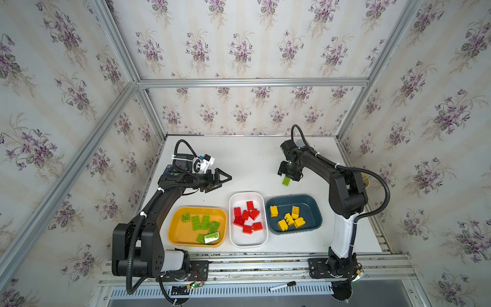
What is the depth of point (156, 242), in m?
0.43
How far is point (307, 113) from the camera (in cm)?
118.6
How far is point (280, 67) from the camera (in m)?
0.97
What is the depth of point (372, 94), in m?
1.00
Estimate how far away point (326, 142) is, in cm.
123.1
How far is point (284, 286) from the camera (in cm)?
71.0
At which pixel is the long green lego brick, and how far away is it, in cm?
(196, 219), 86.6 cm
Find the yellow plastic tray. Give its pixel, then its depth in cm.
(180, 233), 83.3 cm
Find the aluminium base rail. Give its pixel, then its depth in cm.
(274, 278), 73.3 cm
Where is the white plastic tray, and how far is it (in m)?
(248, 210), 0.899 m
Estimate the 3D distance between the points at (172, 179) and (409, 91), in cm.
100.4
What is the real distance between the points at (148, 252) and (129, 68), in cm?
85.0
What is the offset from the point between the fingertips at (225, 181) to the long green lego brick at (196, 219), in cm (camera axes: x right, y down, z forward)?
-14.5, 18.8, 6.4
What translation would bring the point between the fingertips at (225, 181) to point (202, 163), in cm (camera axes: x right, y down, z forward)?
-9.5, -7.9, -2.4
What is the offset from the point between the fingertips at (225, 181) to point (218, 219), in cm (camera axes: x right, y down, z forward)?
-4.5, 19.0, 7.6
